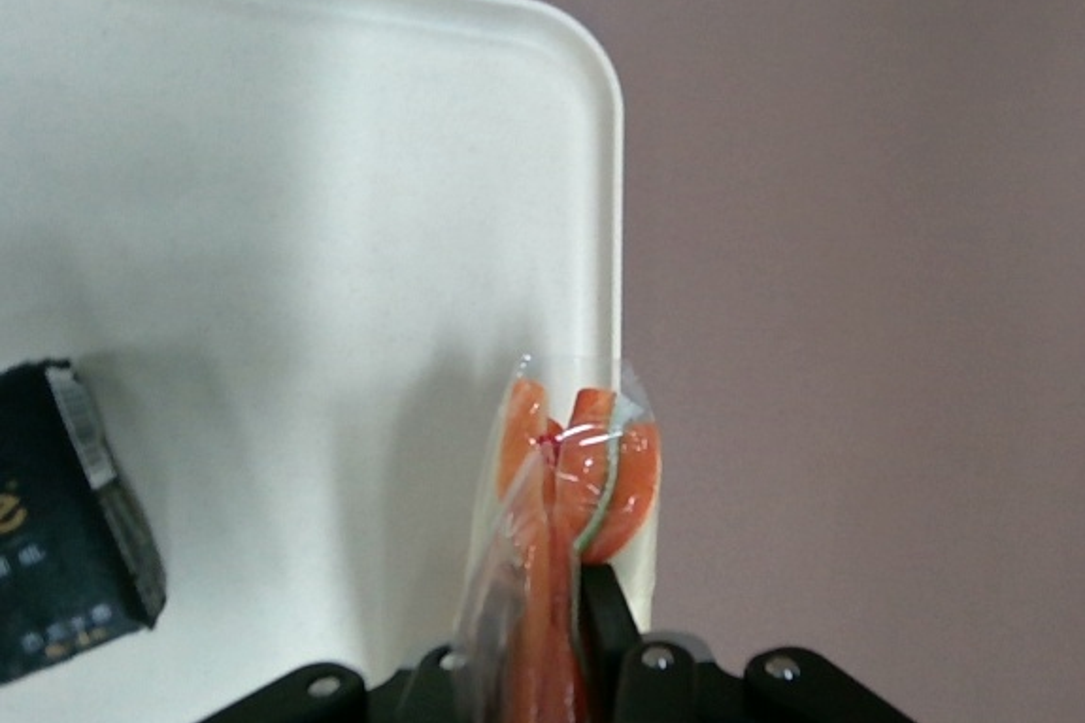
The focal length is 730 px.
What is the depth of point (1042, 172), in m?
0.343
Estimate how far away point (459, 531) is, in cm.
23.8
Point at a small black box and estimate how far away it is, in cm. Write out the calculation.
Position in the image: (70, 523)
Edge pixels: (83, 380), (83, 652)
Apparent span = 652 - 380 = 272 px
Physical span ≈ 7.0 cm
Depth = focal length · physical span / apparent span = 730 · 7.0 / 272 = 18.8 cm
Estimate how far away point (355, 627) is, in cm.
22.6
